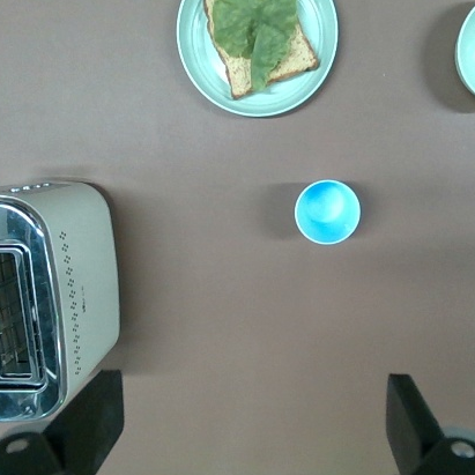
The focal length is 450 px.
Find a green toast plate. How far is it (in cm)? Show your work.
Position in the image: (284, 96)
Edges: (177, 31), (338, 31)
Size in the image = 338 − 177 = 161 px
True size ≈ 19.9 cm
Distance = focal length × true size / size in the image = 450 × 19.9 / 161 = 55.6 cm
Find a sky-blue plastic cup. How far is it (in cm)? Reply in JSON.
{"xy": [328, 207], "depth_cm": 60.1}
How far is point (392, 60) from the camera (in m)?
0.573
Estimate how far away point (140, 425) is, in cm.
68.6
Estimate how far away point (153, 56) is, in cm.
57.9
